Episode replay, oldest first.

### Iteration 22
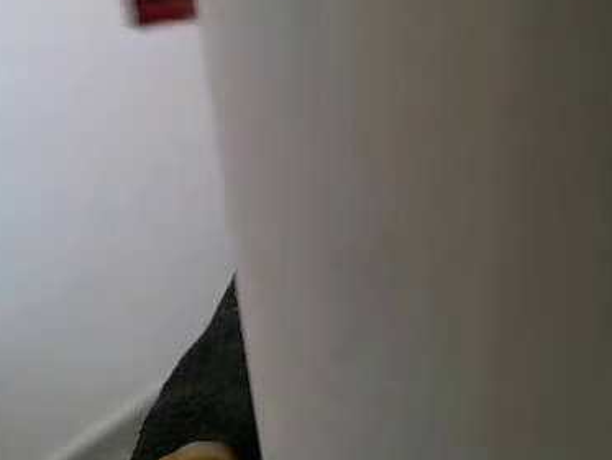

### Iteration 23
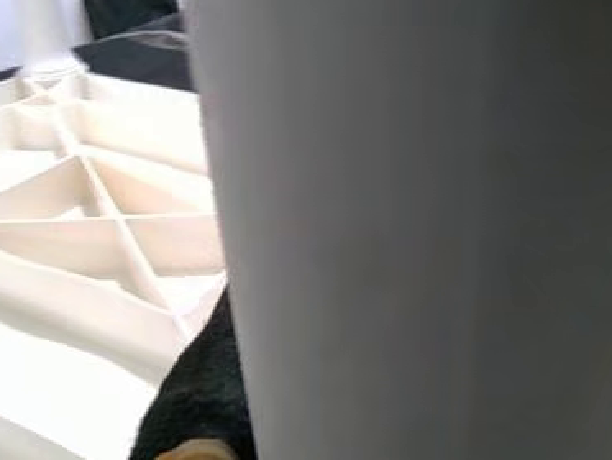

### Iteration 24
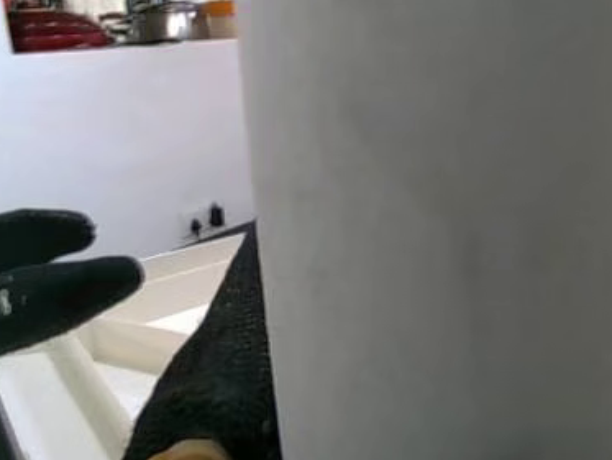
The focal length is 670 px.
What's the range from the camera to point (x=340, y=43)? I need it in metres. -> 0.051
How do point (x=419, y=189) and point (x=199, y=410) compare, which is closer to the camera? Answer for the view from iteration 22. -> point (x=419, y=189)
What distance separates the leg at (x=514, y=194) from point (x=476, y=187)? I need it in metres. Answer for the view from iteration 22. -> 0.003
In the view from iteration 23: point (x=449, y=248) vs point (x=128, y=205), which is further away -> point (x=128, y=205)
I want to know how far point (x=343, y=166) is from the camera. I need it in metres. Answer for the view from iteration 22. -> 0.050
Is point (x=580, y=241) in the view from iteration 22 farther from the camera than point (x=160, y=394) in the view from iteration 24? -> nope
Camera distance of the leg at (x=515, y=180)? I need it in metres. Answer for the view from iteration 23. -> 0.048
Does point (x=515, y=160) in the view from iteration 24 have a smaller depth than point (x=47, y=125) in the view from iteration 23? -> yep
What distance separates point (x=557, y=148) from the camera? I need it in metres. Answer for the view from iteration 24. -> 0.048
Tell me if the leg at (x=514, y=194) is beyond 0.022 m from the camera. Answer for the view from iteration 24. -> yep
